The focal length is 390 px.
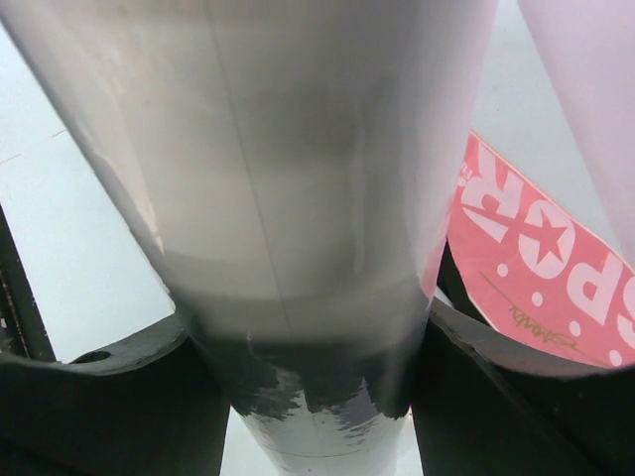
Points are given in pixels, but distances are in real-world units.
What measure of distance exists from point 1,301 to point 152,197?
0.32 meters

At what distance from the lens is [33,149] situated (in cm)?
31.5

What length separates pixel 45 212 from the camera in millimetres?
311

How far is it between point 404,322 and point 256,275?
0.04m

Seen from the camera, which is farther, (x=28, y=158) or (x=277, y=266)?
(x=28, y=158)

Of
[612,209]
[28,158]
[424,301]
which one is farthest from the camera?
[612,209]

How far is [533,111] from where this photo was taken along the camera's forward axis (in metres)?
0.56

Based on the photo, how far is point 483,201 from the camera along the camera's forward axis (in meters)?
0.47

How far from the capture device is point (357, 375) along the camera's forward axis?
0.294 feet

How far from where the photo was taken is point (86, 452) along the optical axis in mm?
54

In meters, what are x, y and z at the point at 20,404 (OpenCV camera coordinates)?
(-0.033, 0.018, 0.042)

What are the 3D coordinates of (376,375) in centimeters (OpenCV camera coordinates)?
(1.3, 3.3, 9.3)

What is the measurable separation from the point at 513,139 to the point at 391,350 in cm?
53.1

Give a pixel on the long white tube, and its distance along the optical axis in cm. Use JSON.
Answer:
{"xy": [298, 148], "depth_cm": 5.5}

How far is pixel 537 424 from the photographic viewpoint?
54 mm

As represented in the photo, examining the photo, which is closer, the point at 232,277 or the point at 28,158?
the point at 232,277

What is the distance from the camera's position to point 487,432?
65mm

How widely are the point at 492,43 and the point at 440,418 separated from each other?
60.5cm
